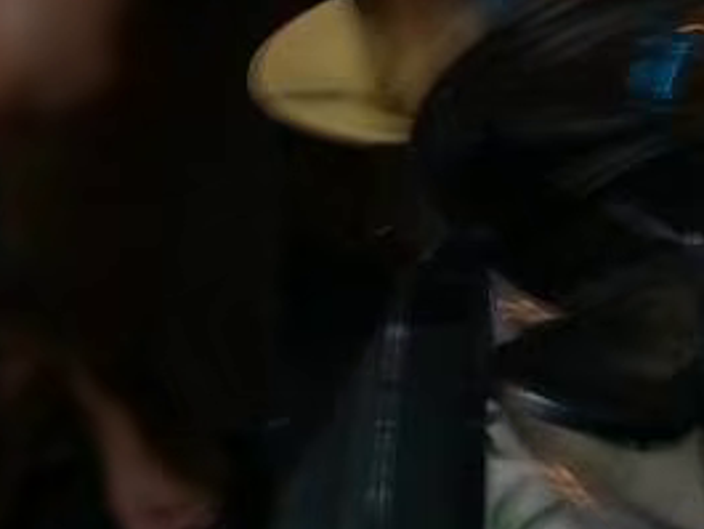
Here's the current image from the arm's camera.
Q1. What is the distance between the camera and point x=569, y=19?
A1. 22.2 cm

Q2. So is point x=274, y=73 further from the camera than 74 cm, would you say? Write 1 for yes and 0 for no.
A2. 0

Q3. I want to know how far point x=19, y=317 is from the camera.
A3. 99.4 cm

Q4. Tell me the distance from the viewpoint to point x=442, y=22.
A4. 32.9 cm

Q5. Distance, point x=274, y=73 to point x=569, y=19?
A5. 16.7 cm

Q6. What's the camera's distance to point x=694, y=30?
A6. 23.9 cm

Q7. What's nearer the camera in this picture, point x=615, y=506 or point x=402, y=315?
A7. Point x=402, y=315

